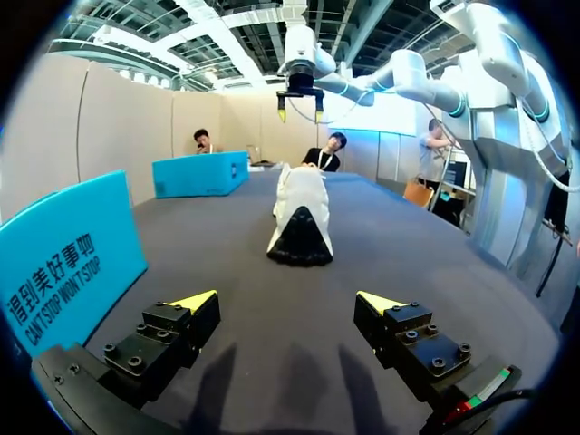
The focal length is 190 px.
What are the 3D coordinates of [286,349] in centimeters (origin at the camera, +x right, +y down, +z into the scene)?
(-0.1, 10.4, 13.1)

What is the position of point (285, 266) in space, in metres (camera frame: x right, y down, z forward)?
(-0.003, 0.058, 0.245)

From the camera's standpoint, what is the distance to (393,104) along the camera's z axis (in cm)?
157.6

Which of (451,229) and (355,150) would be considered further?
(355,150)

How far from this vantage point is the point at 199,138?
2191 mm

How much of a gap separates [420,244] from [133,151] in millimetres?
2382

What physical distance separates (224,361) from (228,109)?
9.864 ft

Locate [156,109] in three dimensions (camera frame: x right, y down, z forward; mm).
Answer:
(-1616, -1379, 1623)

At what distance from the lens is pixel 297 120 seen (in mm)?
2290

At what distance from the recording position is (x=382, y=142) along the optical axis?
6.748 ft

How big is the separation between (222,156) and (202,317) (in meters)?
0.563

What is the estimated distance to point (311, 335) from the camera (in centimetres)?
14.5

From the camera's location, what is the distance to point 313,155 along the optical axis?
7.173ft

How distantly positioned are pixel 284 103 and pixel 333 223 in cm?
36.0

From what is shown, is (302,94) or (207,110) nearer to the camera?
(302,94)

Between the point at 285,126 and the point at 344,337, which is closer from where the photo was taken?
the point at 344,337

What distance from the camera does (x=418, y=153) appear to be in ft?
6.101

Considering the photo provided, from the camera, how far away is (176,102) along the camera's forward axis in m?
1.910

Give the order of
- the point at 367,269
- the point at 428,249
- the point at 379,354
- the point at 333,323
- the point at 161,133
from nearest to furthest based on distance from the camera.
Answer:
the point at 379,354
the point at 333,323
the point at 367,269
the point at 428,249
the point at 161,133

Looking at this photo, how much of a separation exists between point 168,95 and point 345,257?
279.8 centimetres

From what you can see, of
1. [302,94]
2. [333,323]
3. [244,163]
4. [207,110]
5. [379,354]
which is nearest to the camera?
[379,354]

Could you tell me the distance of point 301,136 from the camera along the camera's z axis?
2.356 meters

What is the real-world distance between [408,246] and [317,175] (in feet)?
0.699
